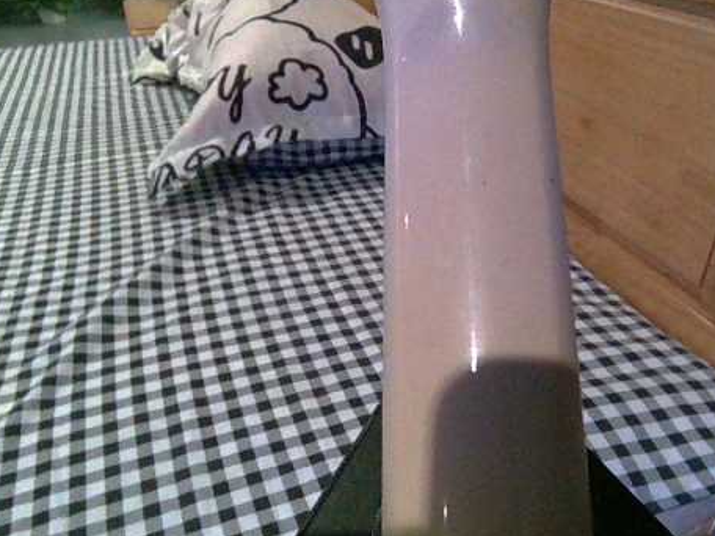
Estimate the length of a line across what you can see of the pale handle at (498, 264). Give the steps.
Real size ≈ 2.3 cm
Endpoints: (385, 269), (569, 262)
Apparent size = √((569 − 385)² + (269 − 262)²) = 184 px
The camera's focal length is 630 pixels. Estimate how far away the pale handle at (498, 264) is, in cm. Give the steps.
Depth = focal length × real size / apparent size = 630 × 2.3 / 184 = 7.9 cm
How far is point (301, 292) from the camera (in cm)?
57.6
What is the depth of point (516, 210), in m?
0.078
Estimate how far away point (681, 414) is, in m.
0.444
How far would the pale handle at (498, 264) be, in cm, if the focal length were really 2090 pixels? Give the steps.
Depth = focal length × real size / apparent size = 2090 × 2.3 / 184 = 26.1 cm
